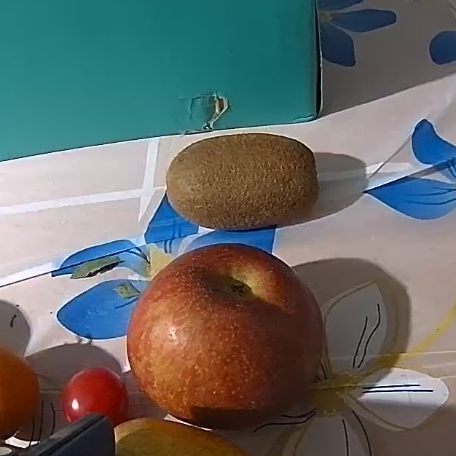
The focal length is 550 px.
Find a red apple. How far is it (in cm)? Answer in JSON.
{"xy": [224, 336], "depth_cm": 16.4}
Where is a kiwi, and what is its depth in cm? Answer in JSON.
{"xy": [242, 190], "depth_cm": 22.3}
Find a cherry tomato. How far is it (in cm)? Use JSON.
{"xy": [95, 395], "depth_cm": 19.0}
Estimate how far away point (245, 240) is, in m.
0.24
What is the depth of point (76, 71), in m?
0.23
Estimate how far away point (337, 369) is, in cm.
21.2
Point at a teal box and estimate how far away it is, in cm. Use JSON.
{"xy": [78, 61], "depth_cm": 22.9}
